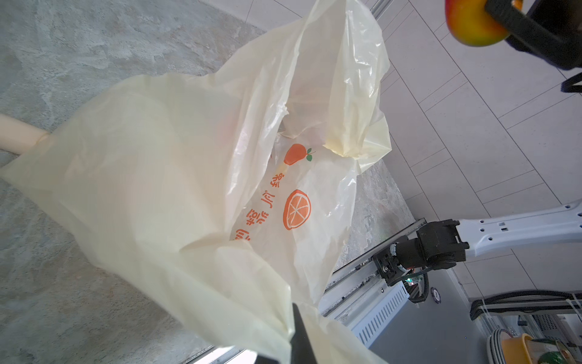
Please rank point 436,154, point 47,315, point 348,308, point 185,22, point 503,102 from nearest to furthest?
point 47,315
point 348,308
point 185,22
point 503,102
point 436,154

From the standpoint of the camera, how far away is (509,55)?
569 mm

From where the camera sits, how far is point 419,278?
1.848 ft

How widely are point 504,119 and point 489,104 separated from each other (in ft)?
0.187

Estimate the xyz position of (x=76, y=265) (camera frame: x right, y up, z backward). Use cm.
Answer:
(-21.1, -7.1, -20.7)

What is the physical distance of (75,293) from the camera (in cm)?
19.9

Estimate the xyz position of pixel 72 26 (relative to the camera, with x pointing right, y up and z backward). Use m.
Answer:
(-0.302, 0.221, -0.292)

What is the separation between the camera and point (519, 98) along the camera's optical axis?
0.566 metres

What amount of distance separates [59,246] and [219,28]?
0.510 metres

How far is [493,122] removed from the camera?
607 millimetres

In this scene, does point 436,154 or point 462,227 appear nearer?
point 462,227

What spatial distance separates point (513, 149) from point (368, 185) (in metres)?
0.410

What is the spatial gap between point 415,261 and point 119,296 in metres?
0.546

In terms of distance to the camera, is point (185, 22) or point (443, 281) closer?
point (185, 22)

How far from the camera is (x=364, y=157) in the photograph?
0.220 meters

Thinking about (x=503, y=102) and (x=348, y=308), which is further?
(x=503, y=102)

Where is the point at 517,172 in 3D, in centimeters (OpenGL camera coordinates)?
(67.0, 4.8, -58.0)

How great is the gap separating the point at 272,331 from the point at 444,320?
716mm

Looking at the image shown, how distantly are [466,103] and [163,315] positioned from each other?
92.0 centimetres

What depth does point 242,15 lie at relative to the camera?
1.935 feet

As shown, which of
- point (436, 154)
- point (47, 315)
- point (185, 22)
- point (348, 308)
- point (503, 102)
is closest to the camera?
point (47, 315)

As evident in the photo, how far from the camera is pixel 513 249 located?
2.015 ft

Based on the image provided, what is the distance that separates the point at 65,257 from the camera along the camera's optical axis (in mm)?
205
